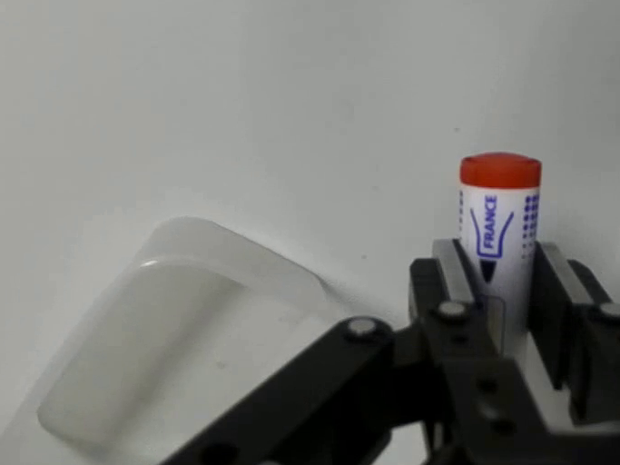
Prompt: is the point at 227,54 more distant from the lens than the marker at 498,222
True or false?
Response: True.

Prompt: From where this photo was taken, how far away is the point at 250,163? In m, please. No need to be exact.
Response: ~0.28m.

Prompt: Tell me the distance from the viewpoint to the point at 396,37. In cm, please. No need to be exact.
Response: ~26cm.

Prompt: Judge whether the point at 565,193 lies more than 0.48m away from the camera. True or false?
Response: False.

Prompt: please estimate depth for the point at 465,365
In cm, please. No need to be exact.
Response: ~11cm.

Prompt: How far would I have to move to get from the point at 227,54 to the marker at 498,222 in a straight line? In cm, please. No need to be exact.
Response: ~14cm.

